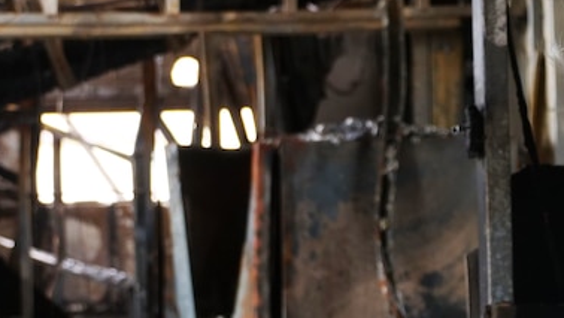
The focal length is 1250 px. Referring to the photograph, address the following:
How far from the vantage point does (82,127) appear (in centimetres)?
1217

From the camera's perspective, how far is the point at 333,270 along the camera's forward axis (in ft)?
16.0

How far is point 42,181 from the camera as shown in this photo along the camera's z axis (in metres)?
12.5

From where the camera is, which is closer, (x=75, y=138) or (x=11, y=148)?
(x=75, y=138)

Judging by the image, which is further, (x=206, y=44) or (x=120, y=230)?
(x=120, y=230)

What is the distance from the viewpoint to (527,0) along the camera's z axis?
607 centimetres

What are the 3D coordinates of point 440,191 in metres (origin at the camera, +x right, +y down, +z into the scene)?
(0.63, 0.13, 4.93)

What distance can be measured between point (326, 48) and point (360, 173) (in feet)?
10.0

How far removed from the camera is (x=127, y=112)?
39.5 feet

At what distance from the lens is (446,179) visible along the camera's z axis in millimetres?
4922

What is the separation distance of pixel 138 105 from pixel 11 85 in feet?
13.1

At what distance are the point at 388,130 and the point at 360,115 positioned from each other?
3.08 meters

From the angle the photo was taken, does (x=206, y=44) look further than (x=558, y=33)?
Yes

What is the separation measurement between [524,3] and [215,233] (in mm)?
2052

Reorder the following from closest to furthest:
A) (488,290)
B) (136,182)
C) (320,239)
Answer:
(488,290) < (320,239) < (136,182)

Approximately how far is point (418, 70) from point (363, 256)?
7.48 feet

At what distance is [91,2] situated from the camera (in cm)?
756

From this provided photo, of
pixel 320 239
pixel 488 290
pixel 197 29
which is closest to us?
pixel 488 290

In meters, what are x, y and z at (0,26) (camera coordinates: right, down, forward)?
(-1.52, -0.72, 7.00)

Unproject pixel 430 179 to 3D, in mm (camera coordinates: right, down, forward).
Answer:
(587, 82, 4940)

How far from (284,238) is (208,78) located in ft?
7.80

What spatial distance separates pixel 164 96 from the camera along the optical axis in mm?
11750

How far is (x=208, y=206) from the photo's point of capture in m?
5.24
